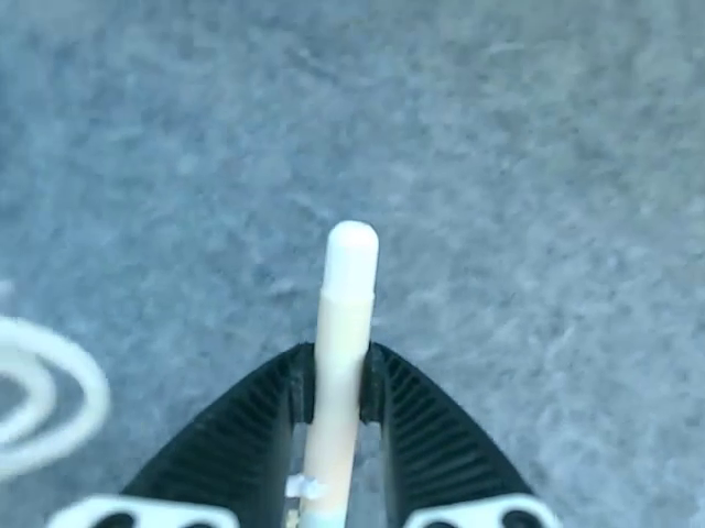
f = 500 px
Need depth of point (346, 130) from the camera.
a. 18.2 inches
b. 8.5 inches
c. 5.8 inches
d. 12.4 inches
c
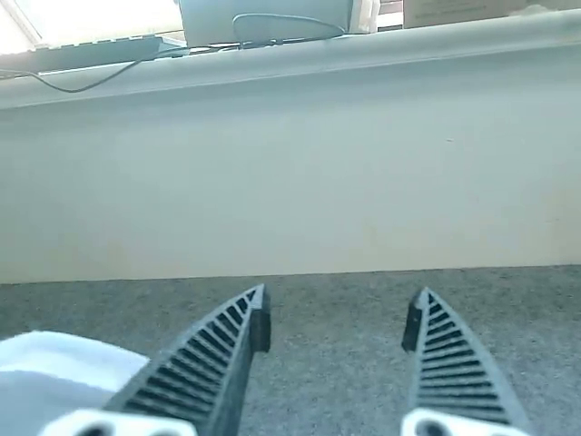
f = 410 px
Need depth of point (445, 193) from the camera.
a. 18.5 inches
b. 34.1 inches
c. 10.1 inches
a
